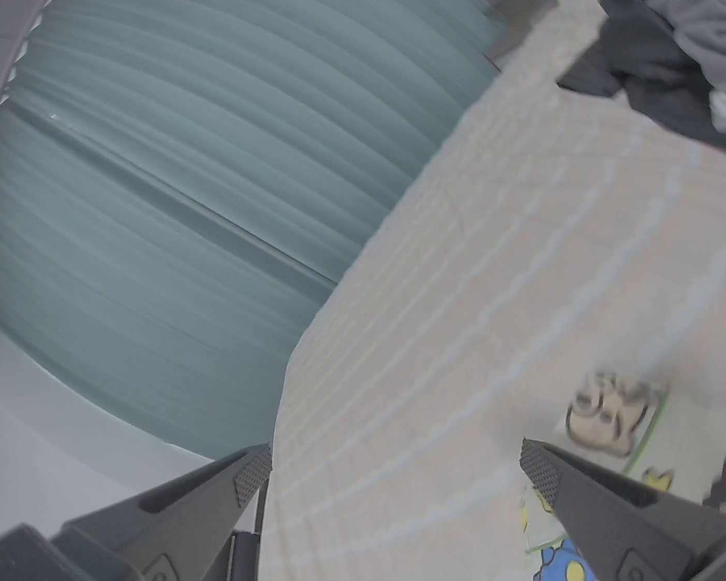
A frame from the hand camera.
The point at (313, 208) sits 113cm from the camera.
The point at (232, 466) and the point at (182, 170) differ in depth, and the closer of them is the point at (232, 466).
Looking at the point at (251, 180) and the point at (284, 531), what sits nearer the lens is the point at (284, 531).
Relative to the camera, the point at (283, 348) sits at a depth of 137cm.
